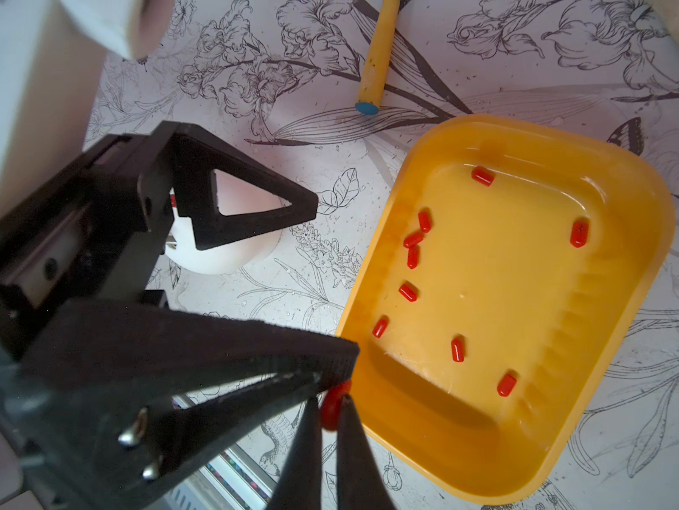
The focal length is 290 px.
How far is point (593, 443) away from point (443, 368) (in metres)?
0.12

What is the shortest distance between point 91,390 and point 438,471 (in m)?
0.24

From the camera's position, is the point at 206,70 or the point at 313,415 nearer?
the point at 313,415

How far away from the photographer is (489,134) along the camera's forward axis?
0.732ft

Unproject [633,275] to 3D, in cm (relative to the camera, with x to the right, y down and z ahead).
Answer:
(18.2, 1.1, 18.7)

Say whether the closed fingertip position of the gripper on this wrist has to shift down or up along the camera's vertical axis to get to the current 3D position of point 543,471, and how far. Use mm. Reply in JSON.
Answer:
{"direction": "down", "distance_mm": 81}

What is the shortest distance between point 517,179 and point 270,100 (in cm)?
28.2

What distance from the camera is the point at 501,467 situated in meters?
0.22

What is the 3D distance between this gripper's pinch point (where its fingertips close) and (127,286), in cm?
8.7

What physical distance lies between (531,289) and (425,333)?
96 millimetres

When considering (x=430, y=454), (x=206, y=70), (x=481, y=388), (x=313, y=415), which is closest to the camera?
(x=313, y=415)

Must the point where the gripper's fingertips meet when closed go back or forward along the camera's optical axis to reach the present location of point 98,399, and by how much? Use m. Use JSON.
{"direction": "back", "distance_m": 0.044}

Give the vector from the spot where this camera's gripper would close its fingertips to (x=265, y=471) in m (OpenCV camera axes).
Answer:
(-0.087, 0.194, 0.251)

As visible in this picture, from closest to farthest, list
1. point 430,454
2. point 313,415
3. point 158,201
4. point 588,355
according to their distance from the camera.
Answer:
1. point 313,415
2. point 158,201
3. point 588,355
4. point 430,454

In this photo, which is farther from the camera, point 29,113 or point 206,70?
point 206,70

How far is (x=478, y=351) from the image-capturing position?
266 millimetres

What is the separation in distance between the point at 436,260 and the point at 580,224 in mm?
113

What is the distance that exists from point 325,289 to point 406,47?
248 mm

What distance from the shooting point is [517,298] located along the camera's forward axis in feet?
0.84

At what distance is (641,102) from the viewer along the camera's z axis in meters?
0.23

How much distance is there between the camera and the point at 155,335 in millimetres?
62

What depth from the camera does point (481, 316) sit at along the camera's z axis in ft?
0.87

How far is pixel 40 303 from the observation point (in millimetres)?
70

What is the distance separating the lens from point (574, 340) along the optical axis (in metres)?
0.22

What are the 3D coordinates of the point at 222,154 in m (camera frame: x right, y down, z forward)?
(-0.059, -0.047, 0.141)

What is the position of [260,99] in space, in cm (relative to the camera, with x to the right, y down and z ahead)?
(-9.9, -18.1, 35.2)

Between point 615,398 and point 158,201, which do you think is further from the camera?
point 615,398
